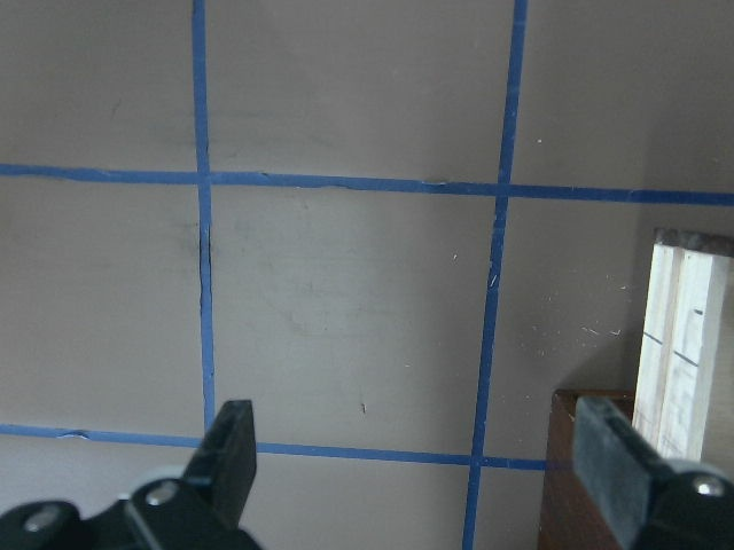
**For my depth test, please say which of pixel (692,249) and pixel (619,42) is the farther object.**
Pixel (619,42)

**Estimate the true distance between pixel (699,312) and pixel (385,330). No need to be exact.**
24cm

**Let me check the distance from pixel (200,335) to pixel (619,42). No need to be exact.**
40cm

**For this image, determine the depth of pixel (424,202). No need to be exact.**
43cm

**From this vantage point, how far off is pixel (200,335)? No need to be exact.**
46cm

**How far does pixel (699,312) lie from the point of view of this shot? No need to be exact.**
27cm

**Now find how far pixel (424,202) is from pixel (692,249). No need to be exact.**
20cm

